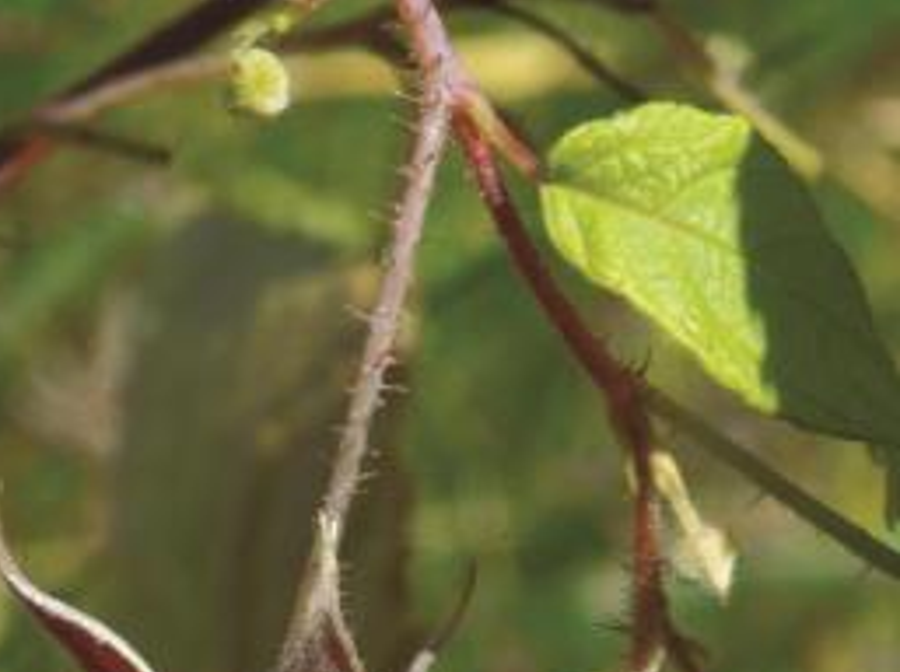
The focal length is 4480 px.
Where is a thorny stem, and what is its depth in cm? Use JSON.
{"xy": [386, 309], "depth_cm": 13.2}
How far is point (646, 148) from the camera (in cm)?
13.7
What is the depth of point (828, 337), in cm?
13.5
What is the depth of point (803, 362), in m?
0.134
